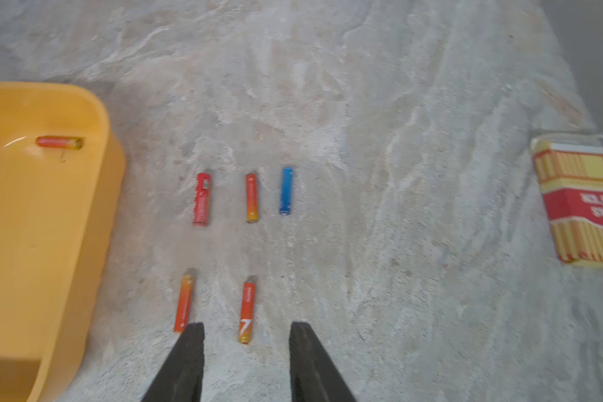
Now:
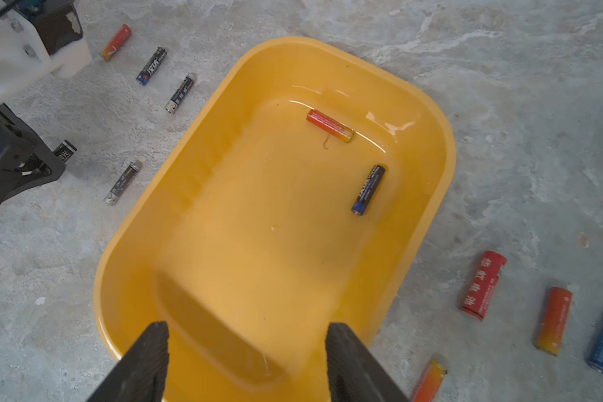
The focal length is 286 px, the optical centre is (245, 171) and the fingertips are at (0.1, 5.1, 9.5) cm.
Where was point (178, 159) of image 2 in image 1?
out of view
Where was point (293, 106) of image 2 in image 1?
[23, 141]
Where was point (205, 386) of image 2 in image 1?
out of view
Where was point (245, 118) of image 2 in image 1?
out of view
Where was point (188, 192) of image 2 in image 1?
out of view
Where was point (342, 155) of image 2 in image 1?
[78, 160]
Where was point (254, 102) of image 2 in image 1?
out of view
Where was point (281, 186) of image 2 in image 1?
[31, 210]
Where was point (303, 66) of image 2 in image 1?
[4, 106]
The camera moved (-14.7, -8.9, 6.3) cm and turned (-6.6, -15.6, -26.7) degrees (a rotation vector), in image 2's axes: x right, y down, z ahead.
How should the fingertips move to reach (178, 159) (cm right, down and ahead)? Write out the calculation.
Same point in image 1: out of view, so can't triangulate
Depth ≈ 21.2 cm
Right of the camera = (x − centre x) × depth ÷ focal length = (178 − 245) × 21.2 ÷ 286 = -5.0 cm
Down from the camera = (y − centre y) × depth ÷ focal length = (159 − 171) × 21.2 ÷ 286 = -0.9 cm
Offset = (right, down, depth) − fingertips = (-5.0, -0.9, 21.2) − (0.1, 5.1, 9.5) = (-5.1, -6.0, 11.7) cm
Between the fingers? no
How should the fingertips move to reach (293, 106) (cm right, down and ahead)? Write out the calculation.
Same point in image 1: (23, 141)
Lens distortion: small
Corrected for the turn = (23, 141) rotated by (6.6, 15.6, 26.7) degrees = (159, 44)
Disparity in x = 159 − 293 = -134 px
Pixels from centre = 159 − 245 = -86 px
Depth = (focal length × move right − pixels from centre × move ahead) ÷ disparity = (286 × (-14.7) − (-86) × 6.3) ÷ (-134) = (-4204.2 − (-541.8)) ÷ (-134) = -3662.4 ÷ (-134) = 27.3 cm
Right of the camera ≈ 4.6 cm
Down from the camera ≈ -5.8 cm
Offset = (right, down, depth) − fingertips = (4.6, -5.8, 27.3) − (0.1, 5.1, 9.5) = (4.5, -10.9, 17.8) cm
Between the fingers? no
